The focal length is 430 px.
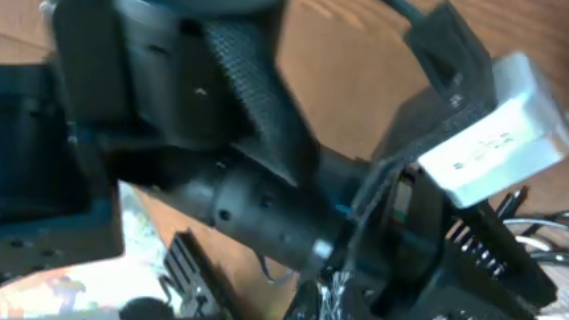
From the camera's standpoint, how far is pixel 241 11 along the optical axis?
12.3 centimetres

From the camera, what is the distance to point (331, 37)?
20.97 inches

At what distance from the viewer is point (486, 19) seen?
0.380 metres

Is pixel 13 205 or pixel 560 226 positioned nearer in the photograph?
pixel 13 205

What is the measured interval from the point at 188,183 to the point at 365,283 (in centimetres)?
7.9

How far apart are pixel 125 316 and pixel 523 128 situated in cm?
45.5

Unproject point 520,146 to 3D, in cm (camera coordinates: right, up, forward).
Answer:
(7.4, 0.4, 12.9)

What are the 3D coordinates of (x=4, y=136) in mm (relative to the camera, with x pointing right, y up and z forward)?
(-98, 8, 158)

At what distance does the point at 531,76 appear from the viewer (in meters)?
0.124

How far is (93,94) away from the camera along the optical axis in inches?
5.22

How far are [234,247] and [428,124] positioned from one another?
0.494m

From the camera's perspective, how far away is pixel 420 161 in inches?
5.59

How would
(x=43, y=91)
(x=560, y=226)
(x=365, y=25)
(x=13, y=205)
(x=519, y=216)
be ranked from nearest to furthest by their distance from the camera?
1. (x=13, y=205)
2. (x=43, y=91)
3. (x=560, y=226)
4. (x=519, y=216)
5. (x=365, y=25)

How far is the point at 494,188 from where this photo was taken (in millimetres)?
140

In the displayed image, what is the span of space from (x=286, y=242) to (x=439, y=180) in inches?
2.51

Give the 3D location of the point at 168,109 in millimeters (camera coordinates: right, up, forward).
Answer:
(-35, 16, 136)

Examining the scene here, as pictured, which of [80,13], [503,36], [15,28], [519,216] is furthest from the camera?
[15,28]

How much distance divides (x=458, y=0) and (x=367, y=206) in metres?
0.327

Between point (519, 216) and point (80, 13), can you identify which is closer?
point (80, 13)

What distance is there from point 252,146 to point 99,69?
54 mm

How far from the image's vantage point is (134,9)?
0.117 m

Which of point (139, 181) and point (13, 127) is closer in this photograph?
point (13, 127)

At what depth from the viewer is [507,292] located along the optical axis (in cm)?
16.7
